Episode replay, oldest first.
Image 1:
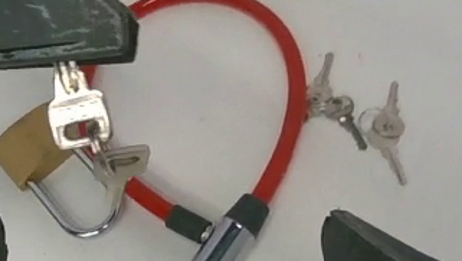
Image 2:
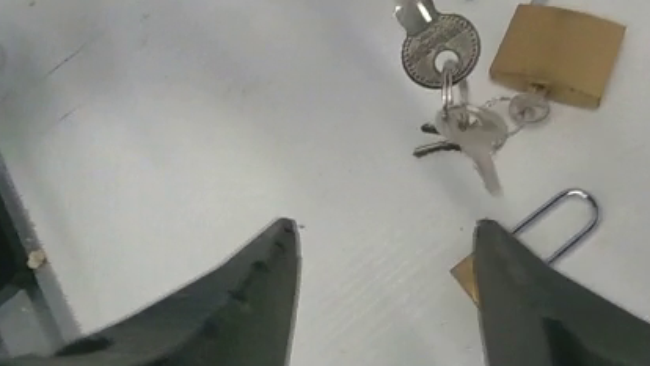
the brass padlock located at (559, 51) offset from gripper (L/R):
0.08 m right
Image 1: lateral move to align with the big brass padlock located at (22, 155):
0.10 m left
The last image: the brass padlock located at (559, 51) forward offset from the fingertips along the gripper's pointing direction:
0.15 m
